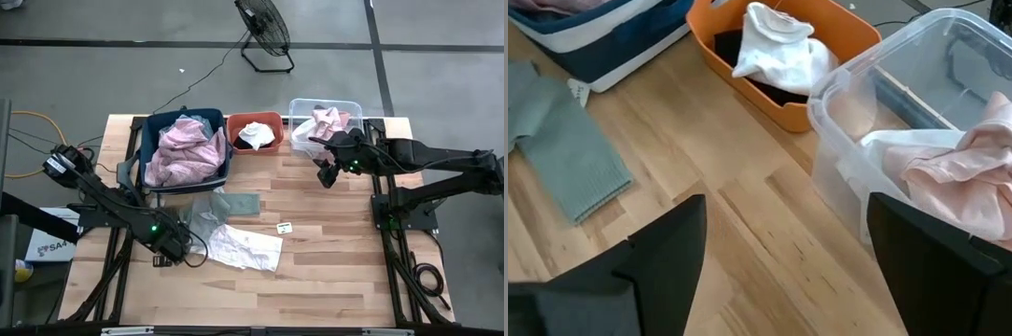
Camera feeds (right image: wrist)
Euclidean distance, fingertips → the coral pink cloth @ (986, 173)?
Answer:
6.8 inches in a straight line.
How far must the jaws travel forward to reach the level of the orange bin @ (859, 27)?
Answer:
About 12.5 inches.
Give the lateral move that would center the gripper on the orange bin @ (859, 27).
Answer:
4.0 inches right, more or less.
